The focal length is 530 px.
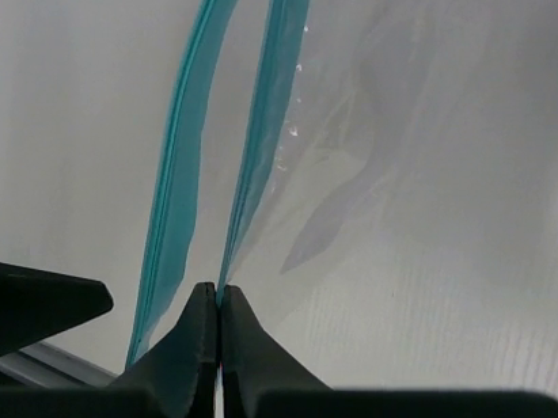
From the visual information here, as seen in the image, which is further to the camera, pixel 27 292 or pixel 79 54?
pixel 79 54

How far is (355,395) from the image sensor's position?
0.034 metres

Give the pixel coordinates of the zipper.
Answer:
(262, 114)

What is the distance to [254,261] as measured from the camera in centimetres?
35.2

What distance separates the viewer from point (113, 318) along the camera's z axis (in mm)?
413

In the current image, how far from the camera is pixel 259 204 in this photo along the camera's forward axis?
347 millimetres

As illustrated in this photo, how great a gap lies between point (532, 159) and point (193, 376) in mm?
246

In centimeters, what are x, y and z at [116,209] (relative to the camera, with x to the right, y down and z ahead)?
(-12.5, 0.0, 39.9)

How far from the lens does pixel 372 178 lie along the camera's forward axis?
12.33 inches

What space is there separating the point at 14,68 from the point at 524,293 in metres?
0.412

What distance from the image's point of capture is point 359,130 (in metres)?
0.314

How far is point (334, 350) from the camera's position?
0.334 metres

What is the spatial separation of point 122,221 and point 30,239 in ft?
0.361

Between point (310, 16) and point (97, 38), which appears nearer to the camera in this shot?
point (310, 16)

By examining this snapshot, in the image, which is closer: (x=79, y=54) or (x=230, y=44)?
(x=230, y=44)

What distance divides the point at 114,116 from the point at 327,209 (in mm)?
179

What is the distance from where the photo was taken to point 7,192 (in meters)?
0.452

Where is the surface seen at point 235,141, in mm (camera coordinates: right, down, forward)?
(-29, -44, 349)
